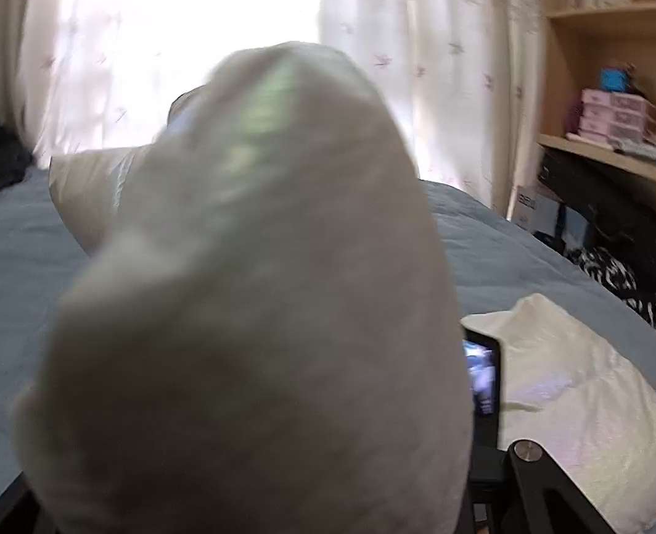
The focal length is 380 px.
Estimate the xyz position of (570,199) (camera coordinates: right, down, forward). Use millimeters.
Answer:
(789, -205, 1029)

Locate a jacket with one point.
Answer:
(253, 331)

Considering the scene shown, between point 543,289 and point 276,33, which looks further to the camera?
point 276,33

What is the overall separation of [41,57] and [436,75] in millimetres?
1442

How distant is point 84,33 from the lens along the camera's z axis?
947 mm

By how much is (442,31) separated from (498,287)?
102.0 centimetres

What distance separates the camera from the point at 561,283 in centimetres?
52.8

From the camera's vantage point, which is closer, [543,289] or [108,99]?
[543,289]

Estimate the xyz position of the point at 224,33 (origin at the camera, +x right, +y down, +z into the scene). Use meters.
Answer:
(-0.332, -0.784, 1.067)

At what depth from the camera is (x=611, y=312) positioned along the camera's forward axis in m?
0.449

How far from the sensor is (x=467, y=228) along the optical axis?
2.290 feet

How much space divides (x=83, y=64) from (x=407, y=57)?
115.6 centimetres

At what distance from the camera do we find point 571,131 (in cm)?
111.0

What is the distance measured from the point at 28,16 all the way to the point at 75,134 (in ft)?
1.776

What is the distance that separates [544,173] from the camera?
3.718 feet

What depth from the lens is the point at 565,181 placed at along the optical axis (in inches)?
40.14

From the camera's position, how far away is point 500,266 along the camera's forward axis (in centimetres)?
56.4
